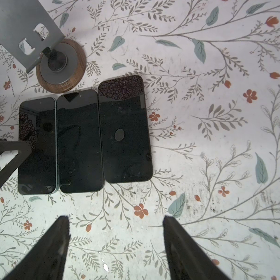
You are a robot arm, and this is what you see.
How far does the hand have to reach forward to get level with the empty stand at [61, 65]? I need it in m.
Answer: 0.223 meters
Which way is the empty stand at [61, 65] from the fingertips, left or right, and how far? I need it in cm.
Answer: Left by 8.9 centimeters
